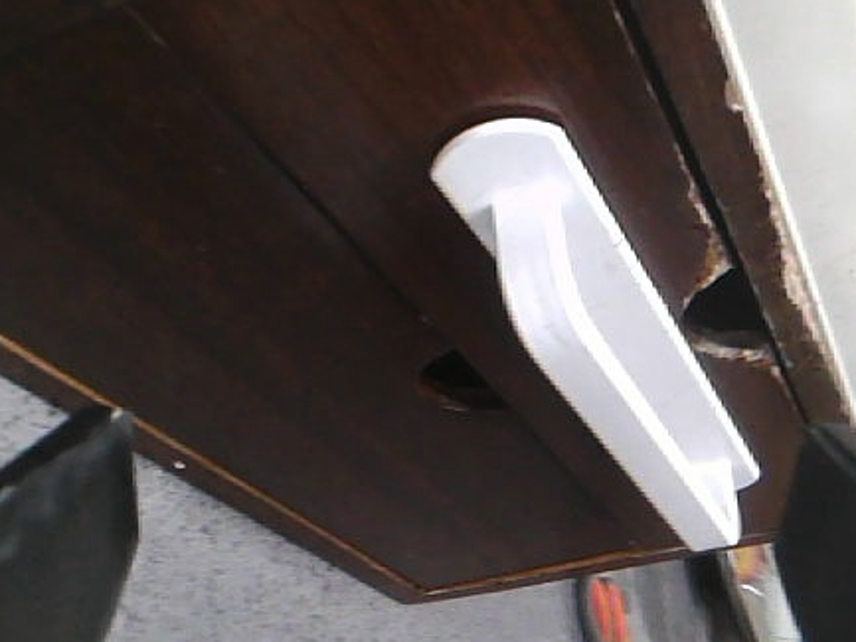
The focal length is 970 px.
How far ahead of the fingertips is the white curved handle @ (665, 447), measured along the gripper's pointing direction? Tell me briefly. The white curved handle is 103 millimeters ahead.
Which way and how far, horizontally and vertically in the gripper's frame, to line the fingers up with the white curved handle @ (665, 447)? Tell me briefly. Shift 49 millimeters to the right and 65 millimeters down.
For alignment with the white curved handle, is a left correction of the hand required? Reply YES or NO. NO
